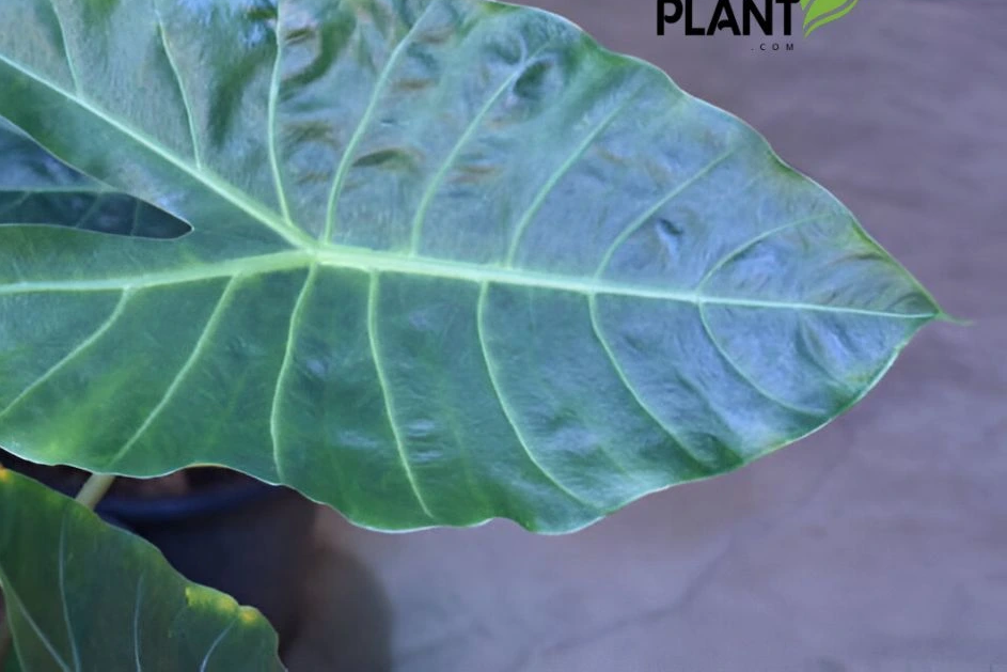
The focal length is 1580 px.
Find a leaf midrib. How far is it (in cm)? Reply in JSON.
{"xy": [394, 268], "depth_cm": 48.9}
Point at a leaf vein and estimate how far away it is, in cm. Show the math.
Location: (384, 388)
Endpoints: (372, 272), (433, 518)
Span in the image = √((433 - 372)² + (518 - 272)²) = 253 px
Actual span ≈ 7.8 cm
Distance = focal length · actual span / span in the image = 1580 · 7.8 / 253 = 48.7 cm
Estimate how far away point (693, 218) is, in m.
0.455
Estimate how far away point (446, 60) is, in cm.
47.5
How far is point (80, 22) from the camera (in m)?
0.473
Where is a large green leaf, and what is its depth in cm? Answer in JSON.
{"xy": [371, 249], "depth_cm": 49.2}
